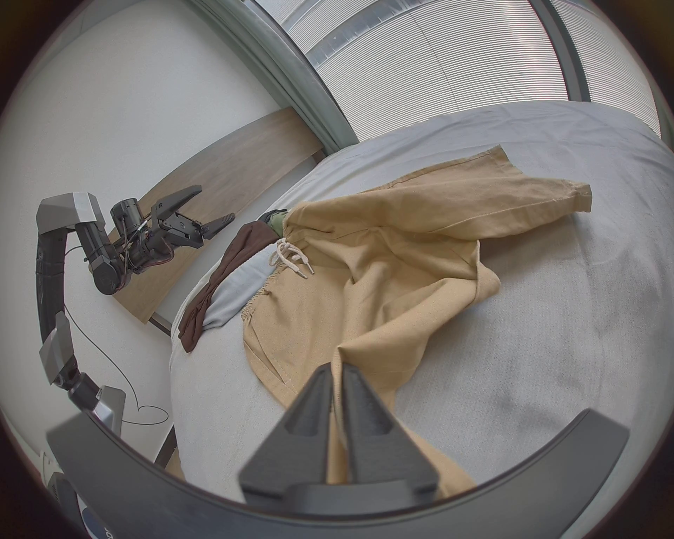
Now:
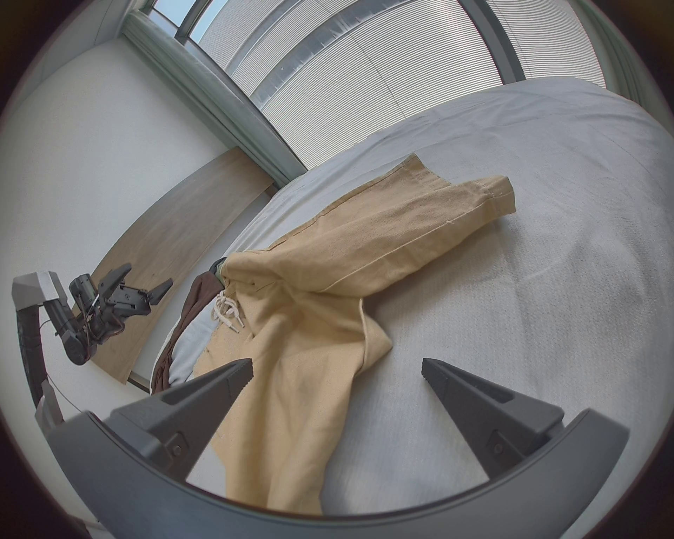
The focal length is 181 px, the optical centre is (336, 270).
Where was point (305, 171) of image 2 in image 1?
[358, 141]
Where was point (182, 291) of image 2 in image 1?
[222, 239]
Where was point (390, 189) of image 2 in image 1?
[477, 171]
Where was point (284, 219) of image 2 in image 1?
[347, 182]
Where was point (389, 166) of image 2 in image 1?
[468, 150]
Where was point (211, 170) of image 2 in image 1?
[262, 126]
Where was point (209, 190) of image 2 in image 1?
[258, 145]
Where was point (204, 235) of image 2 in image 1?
[248, 188]
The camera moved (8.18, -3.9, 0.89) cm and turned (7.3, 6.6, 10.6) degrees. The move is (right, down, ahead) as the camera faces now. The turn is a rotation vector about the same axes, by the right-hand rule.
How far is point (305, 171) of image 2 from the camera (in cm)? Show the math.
In image 1: (358, 141)
Lens distortion: too large to triangulate
Depth ≈ 113.7 cm
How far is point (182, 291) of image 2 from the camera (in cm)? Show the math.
In image 1: (222, 239)
Lens distortion: too large to triangulate
Depth ≈ 72.7 cm
